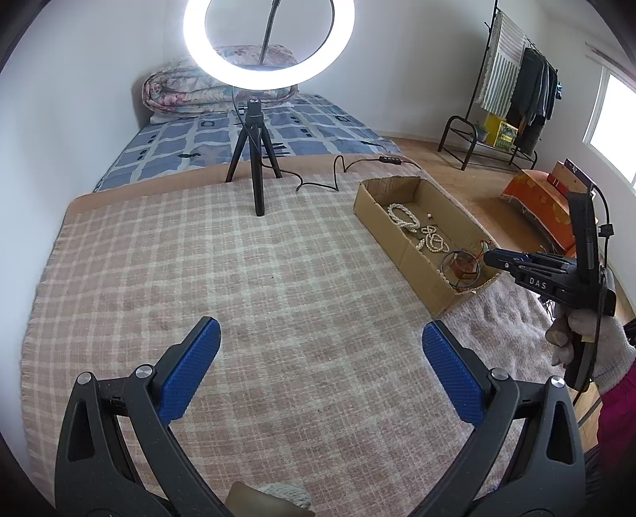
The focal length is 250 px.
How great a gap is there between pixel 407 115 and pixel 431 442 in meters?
2.149

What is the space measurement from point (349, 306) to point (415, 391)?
0.139 meters

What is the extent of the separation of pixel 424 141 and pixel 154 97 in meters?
2.100

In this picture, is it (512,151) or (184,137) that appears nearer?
(184,137)

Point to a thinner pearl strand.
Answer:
(431, 240)

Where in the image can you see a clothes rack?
(512, 92)

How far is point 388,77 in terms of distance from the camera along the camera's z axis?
4.763ft

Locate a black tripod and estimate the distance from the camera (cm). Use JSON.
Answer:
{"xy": [254, 158], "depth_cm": 39.4}

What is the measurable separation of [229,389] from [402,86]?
6.837 feet

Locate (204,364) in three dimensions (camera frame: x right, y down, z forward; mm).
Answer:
(-49, 49, 89)

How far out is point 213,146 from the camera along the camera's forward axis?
2.087 ft

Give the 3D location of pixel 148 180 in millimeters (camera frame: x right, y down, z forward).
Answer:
(-405, -166, 460)

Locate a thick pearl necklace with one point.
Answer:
[404,216]

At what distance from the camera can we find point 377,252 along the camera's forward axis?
385 millimetres

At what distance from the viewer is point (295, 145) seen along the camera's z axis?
689 mm

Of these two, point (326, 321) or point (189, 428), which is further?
point (326, 321)

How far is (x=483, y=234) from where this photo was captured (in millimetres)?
365

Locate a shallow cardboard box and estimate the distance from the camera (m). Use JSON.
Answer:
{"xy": [373, 210], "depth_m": 0.383}

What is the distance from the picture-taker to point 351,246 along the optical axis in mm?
387

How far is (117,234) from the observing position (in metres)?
0.339

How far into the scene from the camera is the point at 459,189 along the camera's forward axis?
1.355 meters

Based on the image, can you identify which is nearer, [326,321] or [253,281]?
[326,321]
